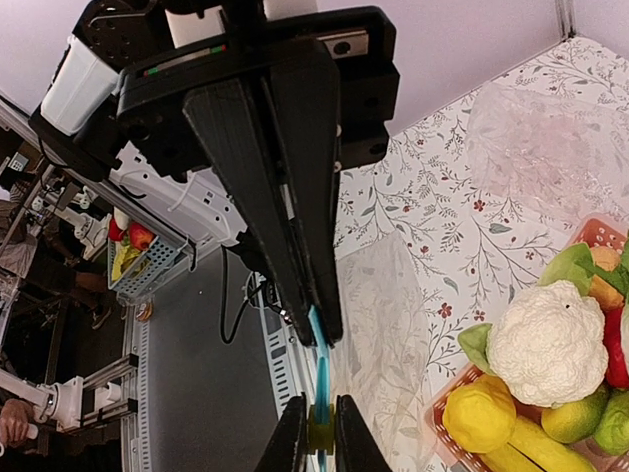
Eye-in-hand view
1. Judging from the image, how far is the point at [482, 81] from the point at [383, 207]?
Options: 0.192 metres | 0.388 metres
0.388 metres
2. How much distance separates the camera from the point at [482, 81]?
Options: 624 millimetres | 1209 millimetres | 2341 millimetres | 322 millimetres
624 millimetres
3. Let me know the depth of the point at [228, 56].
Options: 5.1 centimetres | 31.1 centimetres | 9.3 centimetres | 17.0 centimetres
9.3 centimetres
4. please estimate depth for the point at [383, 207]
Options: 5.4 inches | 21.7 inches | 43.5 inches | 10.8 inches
21.7 inches
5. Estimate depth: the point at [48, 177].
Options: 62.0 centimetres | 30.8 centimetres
62.0 centimetres
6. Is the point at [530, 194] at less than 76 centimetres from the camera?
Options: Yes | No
Yes
